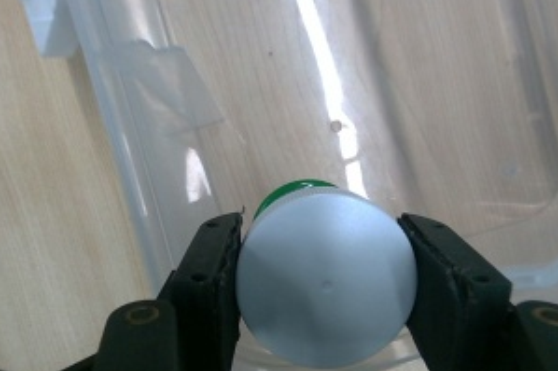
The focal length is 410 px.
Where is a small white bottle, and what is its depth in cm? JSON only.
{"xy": [323, 276], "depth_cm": 8.6}
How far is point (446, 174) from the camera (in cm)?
20.6
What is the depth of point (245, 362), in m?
0.208
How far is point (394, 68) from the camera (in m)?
0.203
